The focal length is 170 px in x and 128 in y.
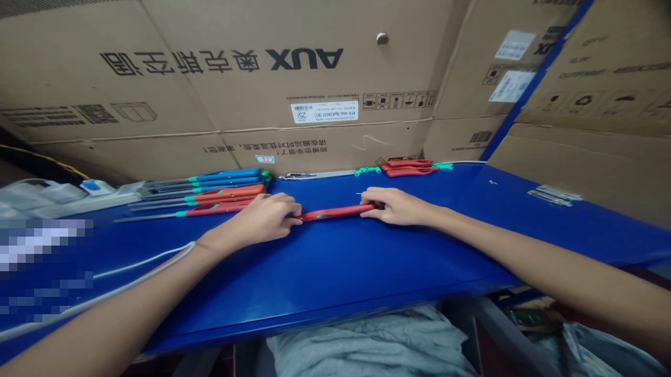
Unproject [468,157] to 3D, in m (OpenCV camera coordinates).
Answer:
(0.417, -0.135, 0.552)

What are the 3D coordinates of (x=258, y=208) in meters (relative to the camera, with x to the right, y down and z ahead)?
(-0.118, 0.038, 0.242)

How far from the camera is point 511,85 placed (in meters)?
0.396

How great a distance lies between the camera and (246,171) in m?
0.381

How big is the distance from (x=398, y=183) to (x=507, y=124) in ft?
1.196

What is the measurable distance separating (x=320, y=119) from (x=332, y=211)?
0.272m

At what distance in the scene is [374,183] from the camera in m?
0.479

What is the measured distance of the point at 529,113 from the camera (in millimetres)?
404

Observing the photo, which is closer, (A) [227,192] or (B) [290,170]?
(A) [227,192]

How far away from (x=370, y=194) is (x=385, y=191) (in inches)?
0.97

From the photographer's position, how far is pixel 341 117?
1.247 ft

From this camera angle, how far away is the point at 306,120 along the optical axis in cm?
37.4

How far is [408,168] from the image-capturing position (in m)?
0.473

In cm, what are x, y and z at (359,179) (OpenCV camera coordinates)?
(5.4, -3.4, 48.0)

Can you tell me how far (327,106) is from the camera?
0.358 m

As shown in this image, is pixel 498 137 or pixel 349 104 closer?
pixel 349 104

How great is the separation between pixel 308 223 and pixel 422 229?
20.3cm

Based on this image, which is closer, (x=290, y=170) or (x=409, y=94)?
(x=409, y=94)

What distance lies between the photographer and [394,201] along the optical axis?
25.6 centimetres

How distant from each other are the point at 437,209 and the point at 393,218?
0.067m

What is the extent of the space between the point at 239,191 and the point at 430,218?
371 mm
